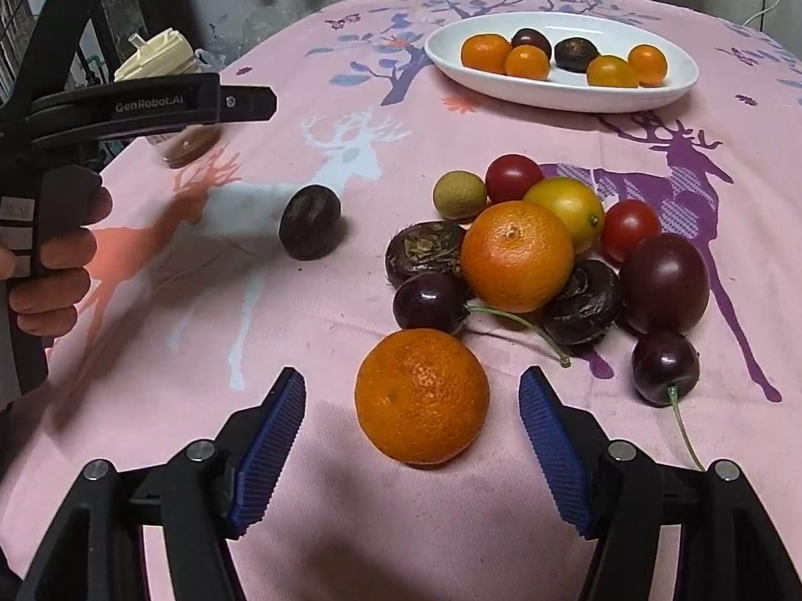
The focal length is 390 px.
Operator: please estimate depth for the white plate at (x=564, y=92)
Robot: around 8.7 inches
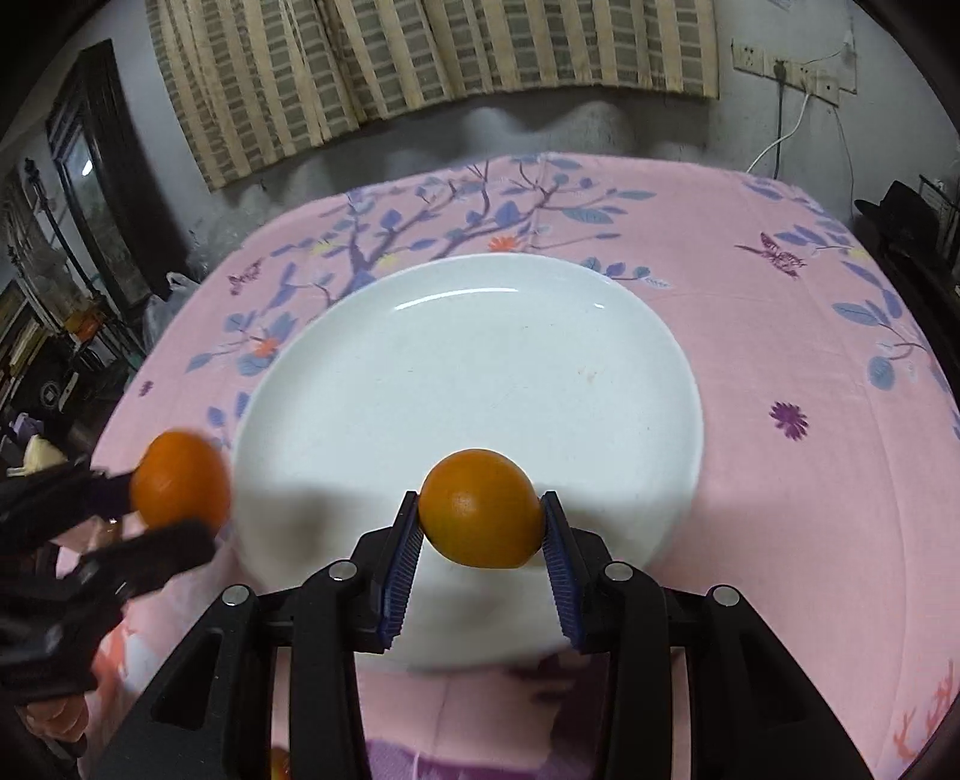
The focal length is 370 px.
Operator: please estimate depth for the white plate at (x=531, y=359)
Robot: around 8.5 inches
